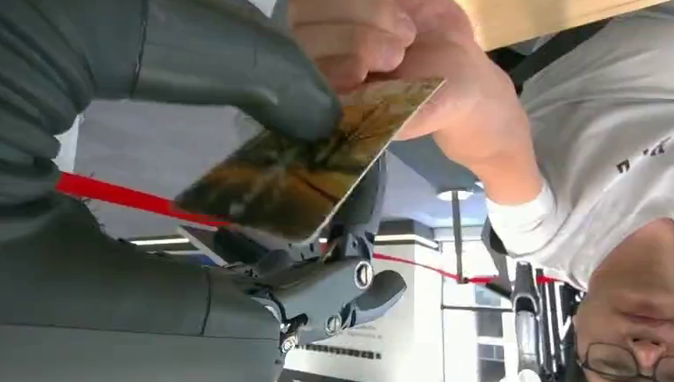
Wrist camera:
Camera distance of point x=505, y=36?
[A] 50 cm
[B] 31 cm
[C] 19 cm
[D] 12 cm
[A] 50 cm

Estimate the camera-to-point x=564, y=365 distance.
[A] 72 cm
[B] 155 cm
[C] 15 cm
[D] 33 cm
[B] 155 cm

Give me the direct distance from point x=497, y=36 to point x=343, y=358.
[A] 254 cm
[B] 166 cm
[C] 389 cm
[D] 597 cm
[D] 597 cm

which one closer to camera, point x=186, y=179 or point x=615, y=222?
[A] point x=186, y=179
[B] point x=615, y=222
[B] point x=615, y=222

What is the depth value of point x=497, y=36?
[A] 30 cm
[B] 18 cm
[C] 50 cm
[C] 50 cm

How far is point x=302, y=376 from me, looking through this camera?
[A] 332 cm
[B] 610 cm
[B] 610 cm

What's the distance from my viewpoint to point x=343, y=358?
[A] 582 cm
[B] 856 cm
[A] 582 cm

